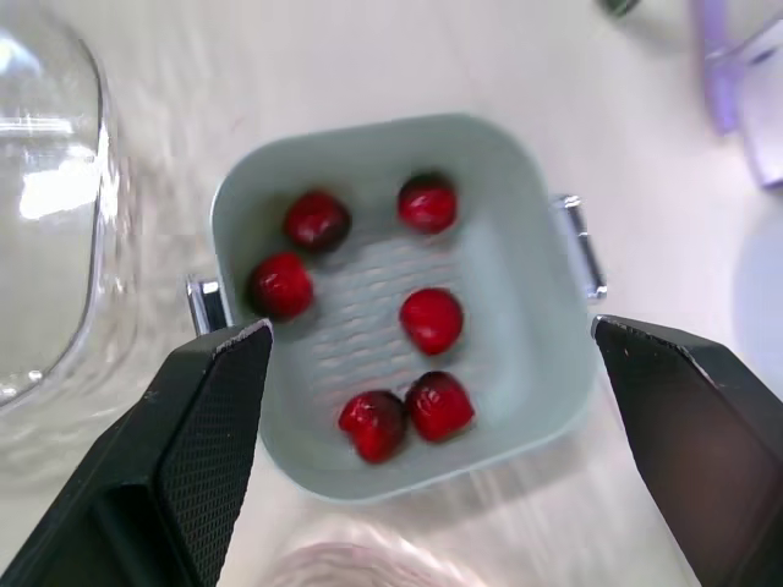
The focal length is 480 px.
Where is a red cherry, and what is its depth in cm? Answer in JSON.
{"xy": [431, 312], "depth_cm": 23.7}
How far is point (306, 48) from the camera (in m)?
0.27
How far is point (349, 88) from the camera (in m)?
0.27
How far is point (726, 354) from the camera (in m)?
0.07
